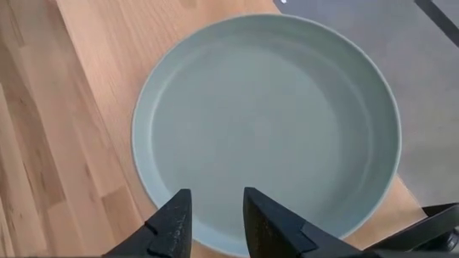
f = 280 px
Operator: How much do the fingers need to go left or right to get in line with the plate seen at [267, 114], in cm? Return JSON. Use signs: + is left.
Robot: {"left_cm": -4.9}
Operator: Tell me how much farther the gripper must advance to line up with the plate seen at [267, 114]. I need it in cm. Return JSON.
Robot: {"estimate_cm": 12.3}
